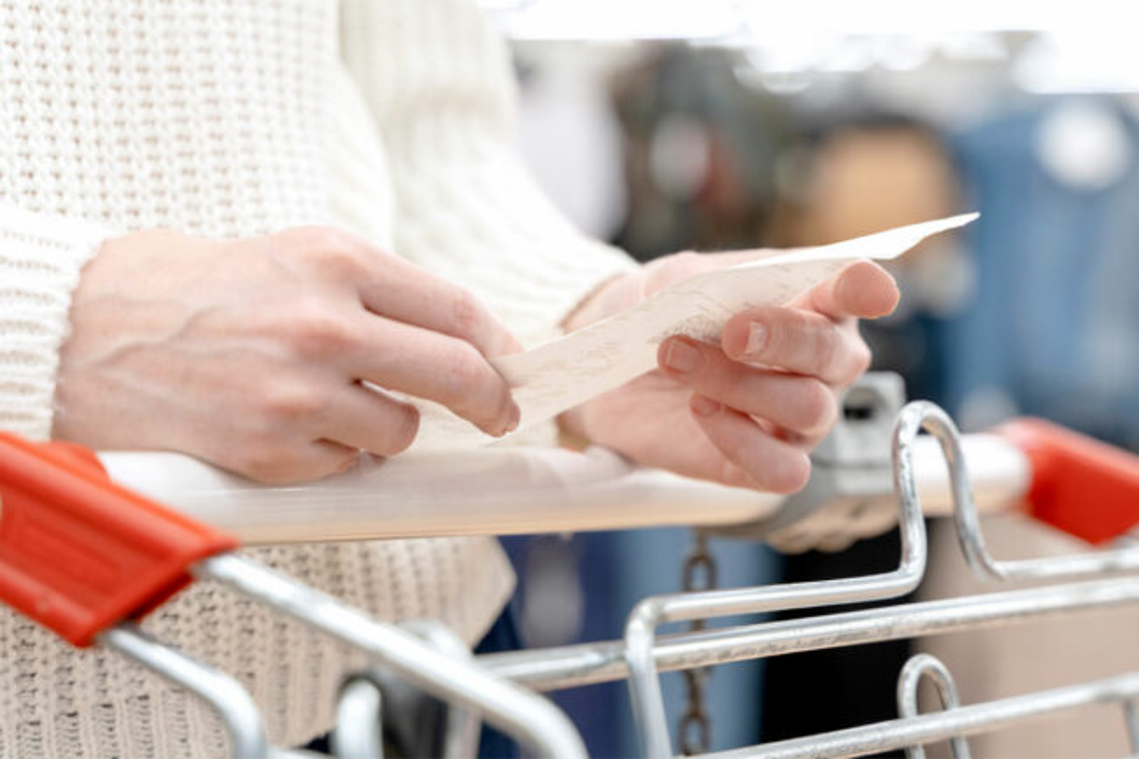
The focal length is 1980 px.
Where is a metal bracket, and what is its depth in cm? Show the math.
Location: (843, 458)
Endpoints: (763, 539), (905, 386)
Size in pixels = sqrt((905 - 763)**2 + (539 - 386)**2) = 209 px
Real size ~ 7.3 cm
Depth = focal length * real size / size in pixels = 1980 * 7.3 / 209 = 69.2 cm
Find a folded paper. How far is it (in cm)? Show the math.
Location: (659, 319)
Endpoints: (412, 446), (975, 214)
Size in pixels = sqrt((975 - 412)**2 + (446 - 214)**2) = 609 px
Real size ~ 16.4 cm
Depth = focal length * real size / size in pixels = 1980 * 16.4 / 609 = 53.3 cm
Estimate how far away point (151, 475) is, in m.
0.507
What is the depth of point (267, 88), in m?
0.672
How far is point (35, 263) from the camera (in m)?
0.525
